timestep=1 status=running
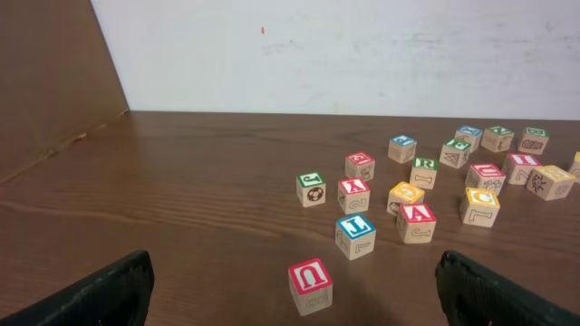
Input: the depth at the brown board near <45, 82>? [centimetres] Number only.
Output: 51.2
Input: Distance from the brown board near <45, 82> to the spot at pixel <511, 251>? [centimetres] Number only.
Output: 72.7
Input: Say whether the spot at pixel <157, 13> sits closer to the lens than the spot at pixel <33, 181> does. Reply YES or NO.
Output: NO
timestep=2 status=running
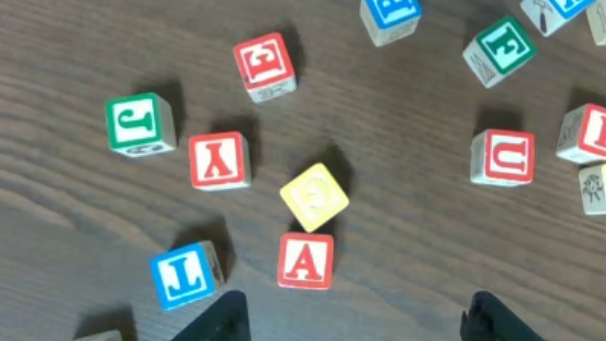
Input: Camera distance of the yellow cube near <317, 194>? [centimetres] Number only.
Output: 28.8
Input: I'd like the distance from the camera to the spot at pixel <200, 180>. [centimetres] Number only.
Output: 29.2
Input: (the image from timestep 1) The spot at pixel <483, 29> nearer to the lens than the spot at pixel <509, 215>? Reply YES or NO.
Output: NO
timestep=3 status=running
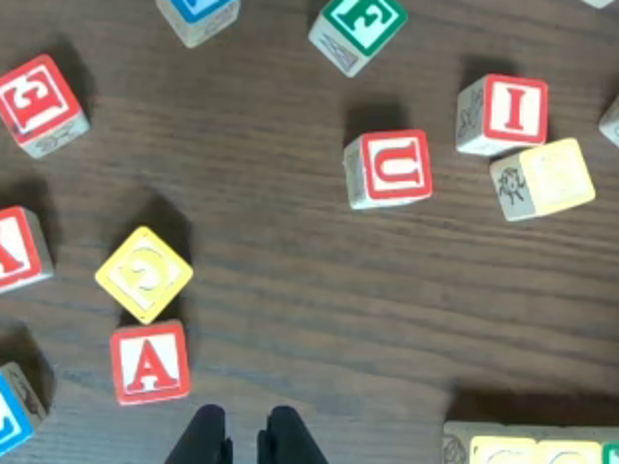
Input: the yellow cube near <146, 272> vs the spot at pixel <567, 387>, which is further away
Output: spot at pixel <567, 387>
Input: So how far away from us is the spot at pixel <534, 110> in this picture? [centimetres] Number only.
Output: 30.4
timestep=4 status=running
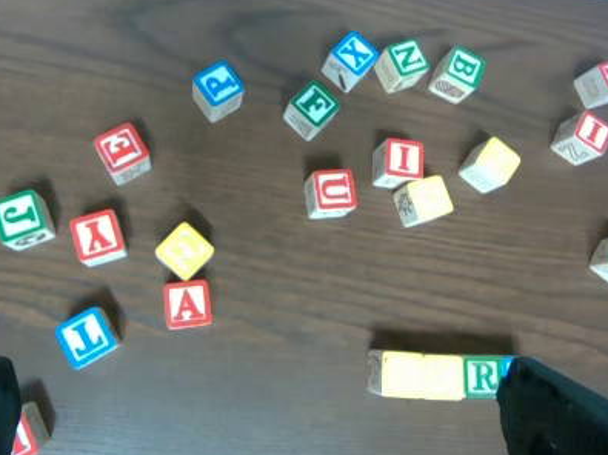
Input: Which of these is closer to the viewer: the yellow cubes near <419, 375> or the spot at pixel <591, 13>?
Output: yellow cubes near <419, 375>
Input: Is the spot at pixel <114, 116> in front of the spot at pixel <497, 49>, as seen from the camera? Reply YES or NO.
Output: YES
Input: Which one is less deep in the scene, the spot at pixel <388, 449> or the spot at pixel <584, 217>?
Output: spot at pixel <388, 449>
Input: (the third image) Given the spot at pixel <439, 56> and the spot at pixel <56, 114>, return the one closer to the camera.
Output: spot at pixel <56, 114>
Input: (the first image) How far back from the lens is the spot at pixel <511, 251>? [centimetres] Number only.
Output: 29.5
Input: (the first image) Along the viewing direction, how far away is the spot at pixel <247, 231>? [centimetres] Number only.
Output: 34.0
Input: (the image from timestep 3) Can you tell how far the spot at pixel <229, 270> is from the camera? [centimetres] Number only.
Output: 29.9
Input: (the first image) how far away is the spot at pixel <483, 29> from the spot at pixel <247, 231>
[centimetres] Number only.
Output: 50.6
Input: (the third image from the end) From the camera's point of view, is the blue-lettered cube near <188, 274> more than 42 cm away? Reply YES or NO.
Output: NO
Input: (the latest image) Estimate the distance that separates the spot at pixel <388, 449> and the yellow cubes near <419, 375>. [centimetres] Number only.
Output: 6.4
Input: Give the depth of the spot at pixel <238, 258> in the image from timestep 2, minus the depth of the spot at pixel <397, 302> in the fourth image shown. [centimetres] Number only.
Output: -8.4
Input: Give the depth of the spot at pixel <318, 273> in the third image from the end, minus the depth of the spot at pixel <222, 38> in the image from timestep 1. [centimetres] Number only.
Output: -29.4
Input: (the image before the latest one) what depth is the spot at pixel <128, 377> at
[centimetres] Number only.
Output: 25.8
